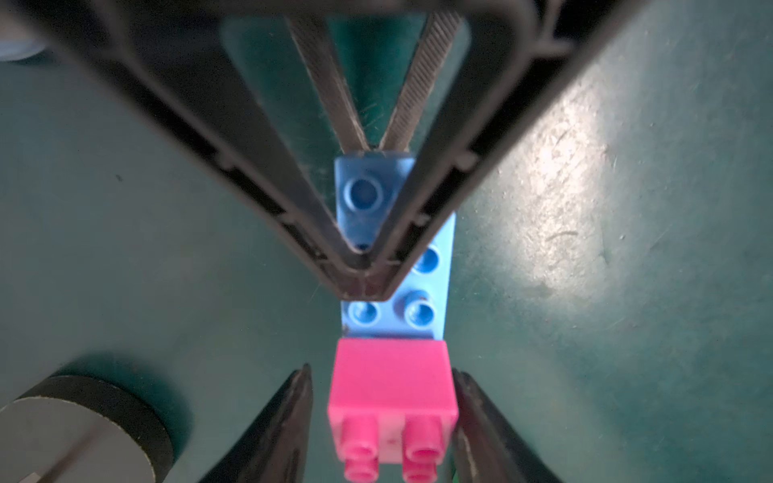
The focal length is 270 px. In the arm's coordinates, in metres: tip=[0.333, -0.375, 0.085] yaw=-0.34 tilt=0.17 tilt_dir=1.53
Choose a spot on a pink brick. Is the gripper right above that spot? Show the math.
Pink brick: at (393, 411)
Where the gripper would land: (383, 388)
Offset right in the picture ~ 0.004 m
Offset up in the picture ~ 0.019 m, ignoring height (the point only appears below the landing spot because of the viewpoint)
Picture right, in the arm's axes = (cos(yaw), sin(yaw)) = (cos(-0.34), sin(-0.34)) = (0.943, -0.333)
Picture up, in the arm's axes = (-sin(yaw), cos(yaw)) = (0.333, 0.943)
Move = offset right * picture right + offset up * picture up = 0.004 * (0.943, -0.333) + 0.019 * (0.333, 0.943) = (0.010, 0.017) m
Target = tip + move = (0.333, -0.375) + (0.010, 0.017) = (0.343, -0.358) m
Length of the move = sqrt(0.010**2 + 0.017**2) = 0.01972 m
Lined up (within 0.02 m)? 0.01972 < 0.02, so yes
